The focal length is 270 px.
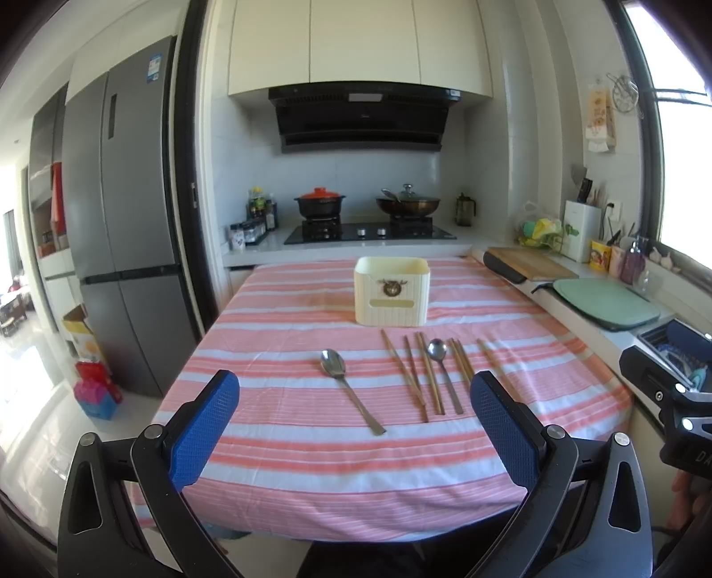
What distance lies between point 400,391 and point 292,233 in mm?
1053

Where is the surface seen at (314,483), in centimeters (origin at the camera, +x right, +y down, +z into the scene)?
(-4.6, 22.3, 26.5)

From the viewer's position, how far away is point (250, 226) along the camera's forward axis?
1.112m

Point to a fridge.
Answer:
(120, 214)

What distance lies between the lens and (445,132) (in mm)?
1361

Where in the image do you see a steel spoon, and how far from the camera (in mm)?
[348,387], 427 mm

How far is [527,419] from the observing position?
0.233ft

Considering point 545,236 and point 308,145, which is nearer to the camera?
point 545,236

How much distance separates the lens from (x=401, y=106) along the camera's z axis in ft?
3.708

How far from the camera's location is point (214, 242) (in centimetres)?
94.4

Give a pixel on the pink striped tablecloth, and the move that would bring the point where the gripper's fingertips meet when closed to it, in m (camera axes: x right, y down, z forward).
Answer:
(276,400), offset (-0.121, 0.132, 0.266)

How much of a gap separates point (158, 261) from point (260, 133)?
3.001ft

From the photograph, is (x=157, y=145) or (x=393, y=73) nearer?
(x=157, y=145)

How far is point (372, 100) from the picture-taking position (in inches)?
43.32

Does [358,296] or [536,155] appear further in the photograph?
[536,155]

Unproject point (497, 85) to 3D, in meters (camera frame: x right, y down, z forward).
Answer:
(0.686, -0.996, 0.887)

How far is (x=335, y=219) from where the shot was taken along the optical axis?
50.11 inches

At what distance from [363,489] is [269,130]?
163.7 cm

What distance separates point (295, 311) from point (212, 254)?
0.519 m

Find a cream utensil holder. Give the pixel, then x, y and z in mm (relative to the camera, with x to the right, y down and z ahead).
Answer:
(392, 291), at (80, -7, 565)

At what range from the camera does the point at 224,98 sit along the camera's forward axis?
0.876m
